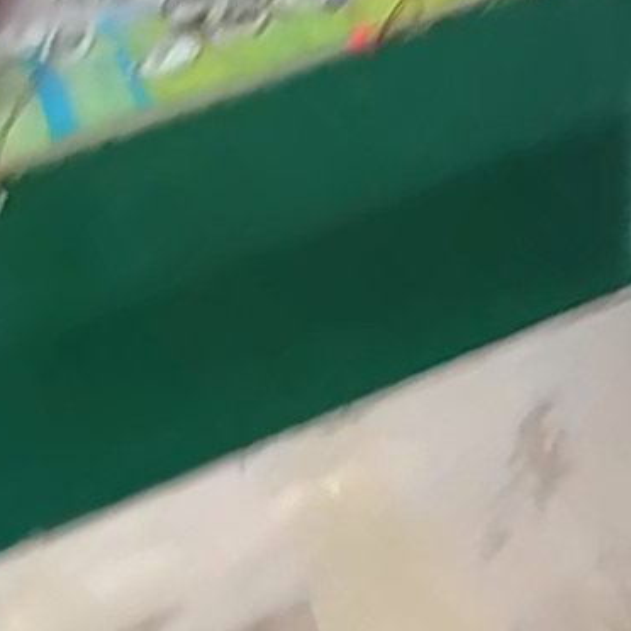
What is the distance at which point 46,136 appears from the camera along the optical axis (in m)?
1.044

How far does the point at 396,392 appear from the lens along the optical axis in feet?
2.546

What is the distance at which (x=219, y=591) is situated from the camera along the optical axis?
71.1 cm

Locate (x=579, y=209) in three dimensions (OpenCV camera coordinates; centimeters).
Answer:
(29.3, -11.7, 111.4)

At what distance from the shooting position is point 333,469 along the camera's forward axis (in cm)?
74.1

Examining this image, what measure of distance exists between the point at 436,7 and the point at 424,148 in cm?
15.5

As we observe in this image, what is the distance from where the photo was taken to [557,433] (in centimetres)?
74.2

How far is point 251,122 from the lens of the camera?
1.216 metres

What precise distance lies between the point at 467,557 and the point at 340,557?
0.088m

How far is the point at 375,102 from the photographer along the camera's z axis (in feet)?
3.798

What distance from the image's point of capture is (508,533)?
709 mm

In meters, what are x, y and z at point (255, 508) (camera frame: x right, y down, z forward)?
(-0.040, 0.135, 0.728)

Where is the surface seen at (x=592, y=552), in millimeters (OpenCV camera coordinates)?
(193, 164, 692)

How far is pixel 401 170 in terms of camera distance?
1.184 meters
